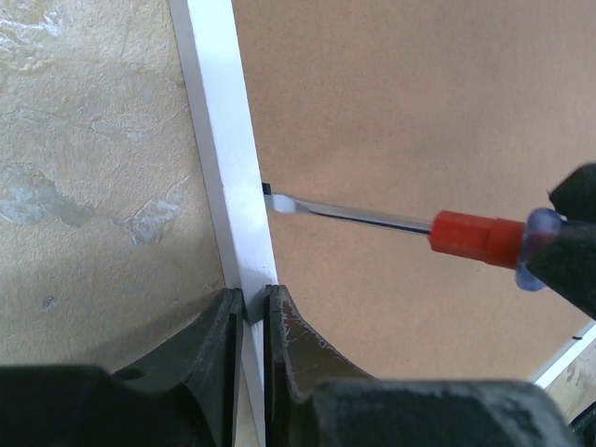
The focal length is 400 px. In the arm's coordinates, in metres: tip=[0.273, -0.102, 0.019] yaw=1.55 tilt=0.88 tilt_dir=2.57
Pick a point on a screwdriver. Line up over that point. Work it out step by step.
Screwdriver: at (495, 241)
Where the gripper would land: (251, 293)
Gap right in the image ≈ 0.024 m
Gap up in the image ≈ 0.029 m
Image right, in the arm's axes = (cos(yaw), sin(yaw)) = (cos(1.55), sin(1.55)) = (0.021, 1.000)
Image up, in the arm's axes = (-sin(yaw), cos(yaw)) = (-1.000, 0.021)
Move = gap right × image right + gap up × image up = 0.024 × (0.021, 1.000) + 0.029 × (-1.000, 0.021) = (-0.028, 0.025) m
Target = tip + move = (0.273, -0.102) + (-0.028, 0.025) = (0.245, -0.077) m
Length of the move = √((-0.028)² + 0.025²) = 0.038 m
Lined up to begin with (within 0.02 m)? 0.038 ≥ 0.02, so no
